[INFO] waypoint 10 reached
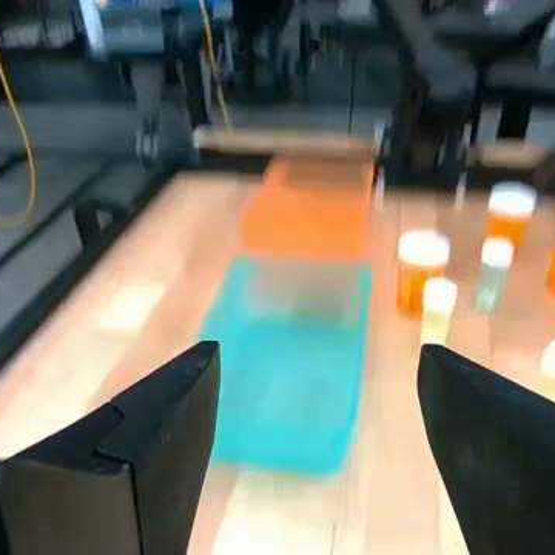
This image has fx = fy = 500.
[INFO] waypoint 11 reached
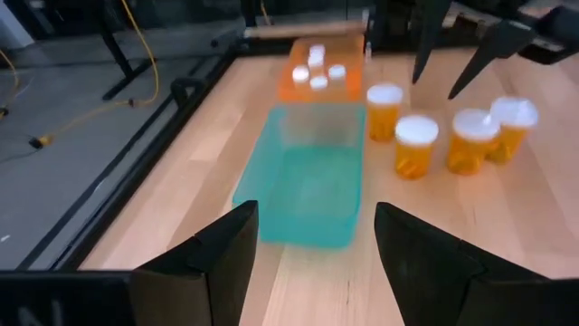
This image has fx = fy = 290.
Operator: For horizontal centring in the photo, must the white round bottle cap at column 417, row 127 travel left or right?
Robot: Left.
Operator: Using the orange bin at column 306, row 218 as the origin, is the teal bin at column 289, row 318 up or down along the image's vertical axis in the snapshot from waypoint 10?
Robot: Down.
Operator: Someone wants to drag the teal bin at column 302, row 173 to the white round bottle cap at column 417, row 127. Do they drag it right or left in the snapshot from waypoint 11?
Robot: Right.
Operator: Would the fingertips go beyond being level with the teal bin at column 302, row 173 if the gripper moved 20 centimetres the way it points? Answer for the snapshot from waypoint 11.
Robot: No.
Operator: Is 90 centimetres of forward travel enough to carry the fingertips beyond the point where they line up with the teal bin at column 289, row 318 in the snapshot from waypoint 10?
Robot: Yes.
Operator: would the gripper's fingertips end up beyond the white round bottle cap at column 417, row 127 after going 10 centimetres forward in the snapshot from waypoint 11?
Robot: No.
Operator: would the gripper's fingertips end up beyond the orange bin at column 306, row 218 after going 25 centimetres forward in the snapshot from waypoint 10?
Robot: No.
